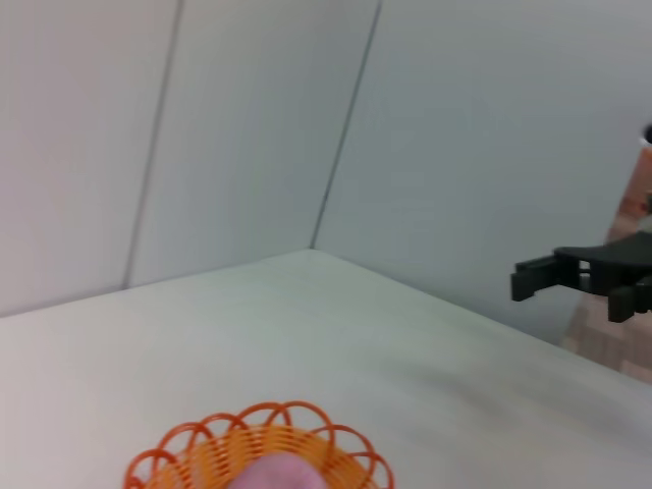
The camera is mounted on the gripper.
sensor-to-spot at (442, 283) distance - 91.6 centimeters
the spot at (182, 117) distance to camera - 61.5 centimeters
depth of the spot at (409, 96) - 89.4 centimeters
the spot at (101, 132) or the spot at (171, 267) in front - The spot at (101, 132)
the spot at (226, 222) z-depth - 74.8 centimeters
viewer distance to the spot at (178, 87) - 59.4 centimeters
